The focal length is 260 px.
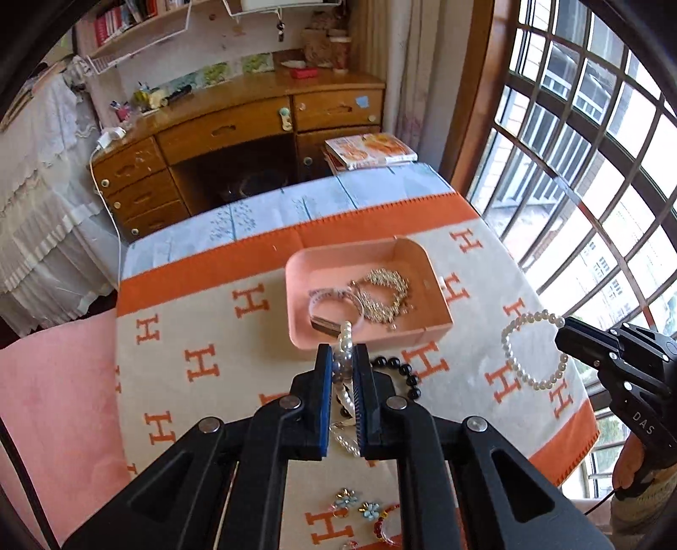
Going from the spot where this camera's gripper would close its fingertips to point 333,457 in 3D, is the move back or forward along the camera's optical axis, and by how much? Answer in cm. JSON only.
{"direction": "forward", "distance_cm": 10.8}

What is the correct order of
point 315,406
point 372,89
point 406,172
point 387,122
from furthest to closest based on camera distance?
point 387,122 → point 372,89 → point 406,172 → point 315,406

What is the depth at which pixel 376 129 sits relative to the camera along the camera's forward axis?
89.1 centimetres

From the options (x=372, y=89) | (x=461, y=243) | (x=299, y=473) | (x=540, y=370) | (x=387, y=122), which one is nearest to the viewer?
(x=299, y=473)

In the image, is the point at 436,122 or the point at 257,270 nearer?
the point at 257,270

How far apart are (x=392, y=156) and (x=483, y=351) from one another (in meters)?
0.632

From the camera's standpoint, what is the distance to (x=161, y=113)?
2.327 ft

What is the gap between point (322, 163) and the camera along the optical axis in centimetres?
96.9

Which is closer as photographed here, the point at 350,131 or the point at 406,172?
the point at 406,172

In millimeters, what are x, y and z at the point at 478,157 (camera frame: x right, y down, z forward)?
(509, -468, 752)

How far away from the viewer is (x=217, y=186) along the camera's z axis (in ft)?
3.745

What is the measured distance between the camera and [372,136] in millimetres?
782

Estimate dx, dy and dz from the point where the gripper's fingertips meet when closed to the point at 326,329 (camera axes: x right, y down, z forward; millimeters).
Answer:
(-11, 14, 170)

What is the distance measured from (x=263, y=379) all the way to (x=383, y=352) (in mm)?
147

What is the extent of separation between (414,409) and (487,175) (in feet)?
3.515

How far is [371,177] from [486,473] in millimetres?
513

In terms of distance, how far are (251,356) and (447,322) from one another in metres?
0.237

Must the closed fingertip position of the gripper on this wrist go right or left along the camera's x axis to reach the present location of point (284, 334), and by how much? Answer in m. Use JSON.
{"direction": "left", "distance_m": 0.064}

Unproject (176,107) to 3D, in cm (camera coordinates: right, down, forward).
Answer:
(-66.0, -74.0, 72.2)

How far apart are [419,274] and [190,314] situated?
1.065 ft

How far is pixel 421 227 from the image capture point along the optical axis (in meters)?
0.408

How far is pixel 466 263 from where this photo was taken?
0.371 metres

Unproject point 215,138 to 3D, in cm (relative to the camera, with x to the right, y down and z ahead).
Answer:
(-43.4, -52.8, 74.5)

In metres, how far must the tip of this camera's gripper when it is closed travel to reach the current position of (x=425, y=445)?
0.076

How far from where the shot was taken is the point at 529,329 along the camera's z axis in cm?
30.8

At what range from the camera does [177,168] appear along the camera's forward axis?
80.8 cm

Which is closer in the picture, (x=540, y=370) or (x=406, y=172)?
(x=540, y=370)
